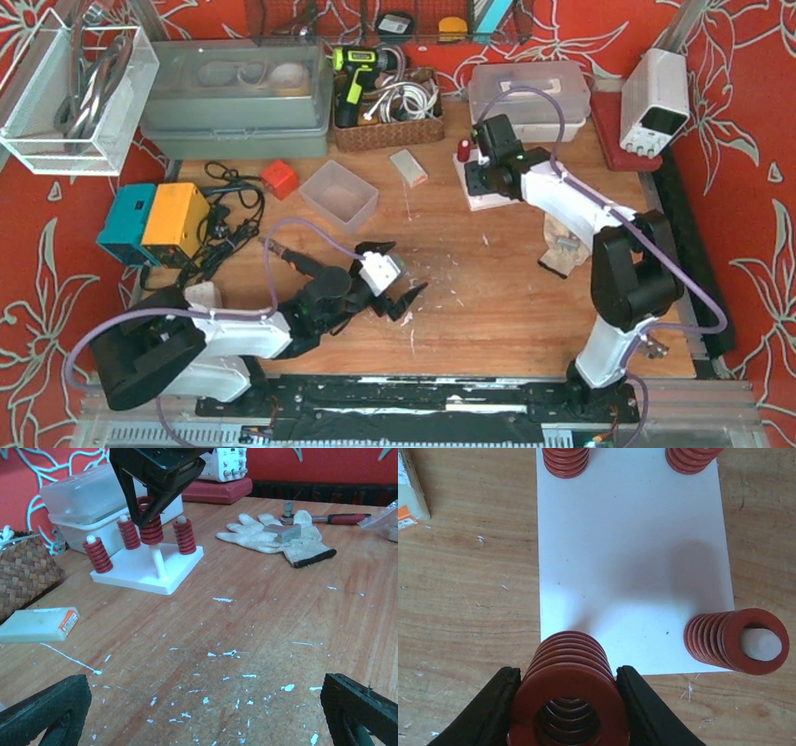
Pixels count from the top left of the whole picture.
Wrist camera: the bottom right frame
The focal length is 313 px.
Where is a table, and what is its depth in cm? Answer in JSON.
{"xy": [432, 623], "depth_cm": 20.3}
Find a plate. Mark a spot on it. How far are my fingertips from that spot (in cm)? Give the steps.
Where the fingertips would meet: pixel (569, 681), depth ≈ 9.6 cm
Plate: pixel (633, 568), depth ≈ 19.5 cm
Forward = object depth - fingertip depth = 19.5 - 9.6 = 9.9 cm
Right of the fingertips ≈ 4.1 cm
Down from the fingertips ≈ -3.7 cm
Distance = √(forward² + right² + down²) = √(9.9² + 4.1² + (-3.7)²) = 11.3 cm
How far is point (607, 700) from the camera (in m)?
0.072
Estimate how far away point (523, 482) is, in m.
0.219
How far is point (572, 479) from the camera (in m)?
0.204
